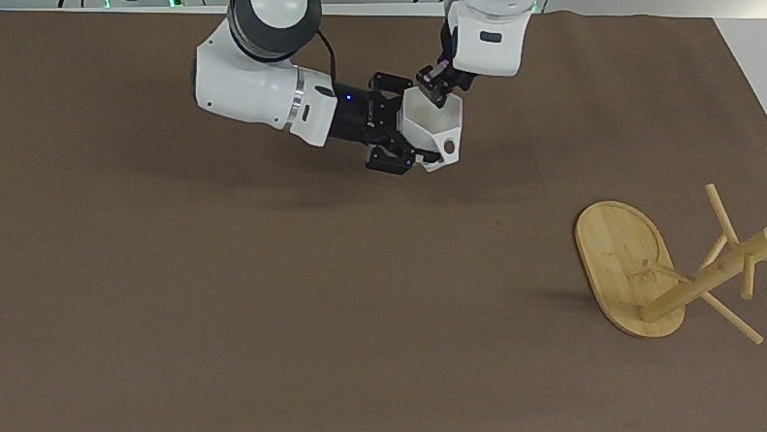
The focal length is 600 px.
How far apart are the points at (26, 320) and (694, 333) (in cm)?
97.3
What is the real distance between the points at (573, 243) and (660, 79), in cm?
43.5
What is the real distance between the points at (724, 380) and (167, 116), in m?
0.954
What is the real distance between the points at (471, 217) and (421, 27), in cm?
44.2
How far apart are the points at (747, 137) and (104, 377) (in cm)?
114.5
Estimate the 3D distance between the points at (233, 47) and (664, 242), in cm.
74.0
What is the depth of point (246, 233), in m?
0.952
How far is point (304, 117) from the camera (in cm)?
74.1
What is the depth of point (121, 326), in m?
0.862
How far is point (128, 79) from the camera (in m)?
1.135
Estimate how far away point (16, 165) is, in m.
1.017
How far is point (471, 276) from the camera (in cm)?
92.0
